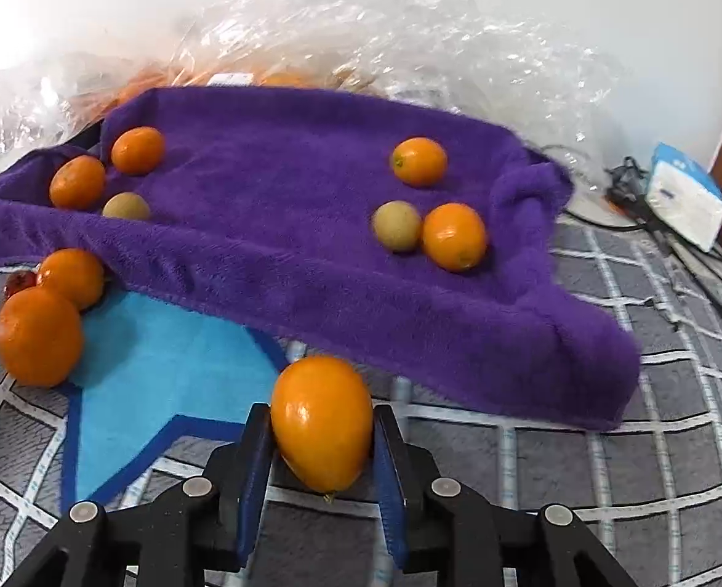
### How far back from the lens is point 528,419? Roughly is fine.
Its depth is about 13 cm.

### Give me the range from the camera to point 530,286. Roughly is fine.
It's roughly 14 cm from the lens.

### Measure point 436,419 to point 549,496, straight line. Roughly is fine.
Best guess: 5 cm.

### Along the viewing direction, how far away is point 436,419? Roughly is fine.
Looks like 13 cm.

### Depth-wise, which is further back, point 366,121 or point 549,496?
Point 366,121 sits farther back.

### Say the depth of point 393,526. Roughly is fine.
Looks like 7 cm.

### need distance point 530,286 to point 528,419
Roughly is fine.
About 5 cm apart.

